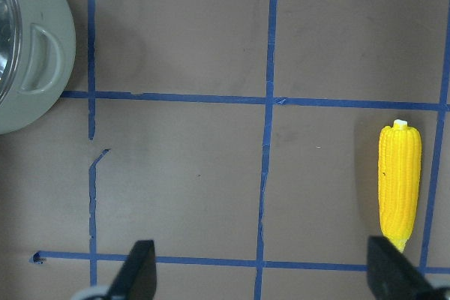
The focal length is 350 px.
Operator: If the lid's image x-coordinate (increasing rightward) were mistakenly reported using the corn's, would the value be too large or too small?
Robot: Too large.
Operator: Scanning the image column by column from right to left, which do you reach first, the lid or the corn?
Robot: The corn.
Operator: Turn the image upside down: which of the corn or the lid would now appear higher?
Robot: The corn.
